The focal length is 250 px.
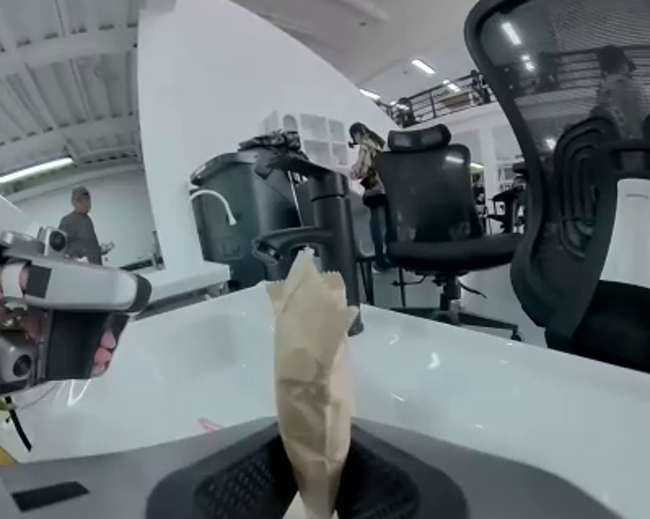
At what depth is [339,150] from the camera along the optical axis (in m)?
3.047

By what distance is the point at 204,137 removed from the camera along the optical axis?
2.060 m

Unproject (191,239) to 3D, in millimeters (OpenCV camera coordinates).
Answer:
(-839, -140, 1444)

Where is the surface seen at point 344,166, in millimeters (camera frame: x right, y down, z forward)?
(251, -1191, 3108)

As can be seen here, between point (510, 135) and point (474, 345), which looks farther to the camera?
point (510, 135)

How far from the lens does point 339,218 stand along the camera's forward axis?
257 millimetres

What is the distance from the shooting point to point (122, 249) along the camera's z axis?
10.251 feet

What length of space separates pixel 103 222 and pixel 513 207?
4614 millimetres

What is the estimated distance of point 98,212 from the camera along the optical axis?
2.934 meters

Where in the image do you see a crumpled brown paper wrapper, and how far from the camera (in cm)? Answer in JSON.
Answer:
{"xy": [311, 363], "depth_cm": 7.1}

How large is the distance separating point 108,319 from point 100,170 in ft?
15.041

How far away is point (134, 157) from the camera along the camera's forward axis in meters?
3.255

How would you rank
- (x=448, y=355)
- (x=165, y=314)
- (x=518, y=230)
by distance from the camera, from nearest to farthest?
(x=448, y=355) < (x=165, y=314) < (x=518, y=230)

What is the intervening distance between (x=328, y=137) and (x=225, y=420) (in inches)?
124.51

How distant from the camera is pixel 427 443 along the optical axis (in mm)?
67

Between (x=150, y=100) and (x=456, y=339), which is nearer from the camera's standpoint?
(x=456, y=339)

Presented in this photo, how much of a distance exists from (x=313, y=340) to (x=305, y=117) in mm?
3143

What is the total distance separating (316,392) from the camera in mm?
70
